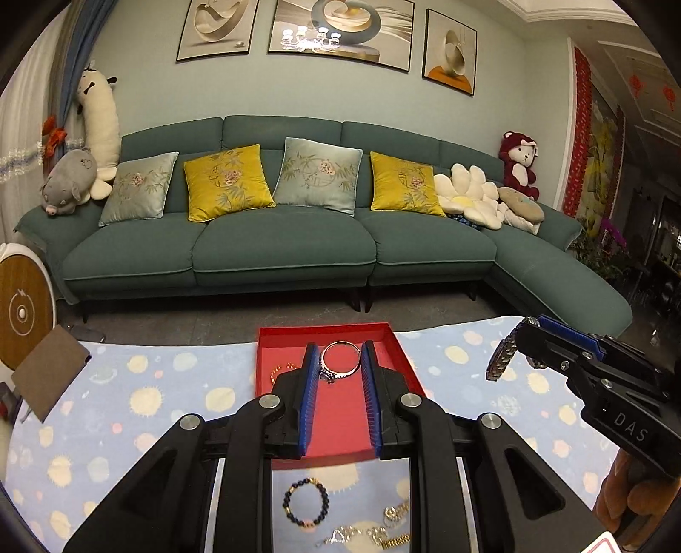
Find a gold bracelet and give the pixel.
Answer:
[283, 369]

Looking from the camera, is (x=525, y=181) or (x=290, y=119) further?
(x=525, y=181)

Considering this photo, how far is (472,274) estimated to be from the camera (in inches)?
47.64

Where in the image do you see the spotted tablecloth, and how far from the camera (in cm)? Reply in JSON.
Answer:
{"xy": [141, 396], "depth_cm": 31.3}

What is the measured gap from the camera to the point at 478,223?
1.324m

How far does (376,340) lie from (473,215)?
1168mm

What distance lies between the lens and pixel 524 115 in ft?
5.359

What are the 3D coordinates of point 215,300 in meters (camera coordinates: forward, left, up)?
(1.188, 0.621, -0.071)

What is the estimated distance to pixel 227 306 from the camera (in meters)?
1.160

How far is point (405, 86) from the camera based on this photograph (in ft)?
4.598

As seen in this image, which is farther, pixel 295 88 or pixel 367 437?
pixel 295 88

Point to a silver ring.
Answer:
(339,360)

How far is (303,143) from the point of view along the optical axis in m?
1.244

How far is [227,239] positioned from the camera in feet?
2.997

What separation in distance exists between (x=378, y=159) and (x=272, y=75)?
866 mm

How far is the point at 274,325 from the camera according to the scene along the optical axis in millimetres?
1092

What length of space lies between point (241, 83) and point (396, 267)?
1.428 m

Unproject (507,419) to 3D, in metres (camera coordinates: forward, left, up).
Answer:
(0.351, -0.288, -0.233)

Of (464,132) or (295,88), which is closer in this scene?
(295,88)

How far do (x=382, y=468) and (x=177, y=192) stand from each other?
1.428 m
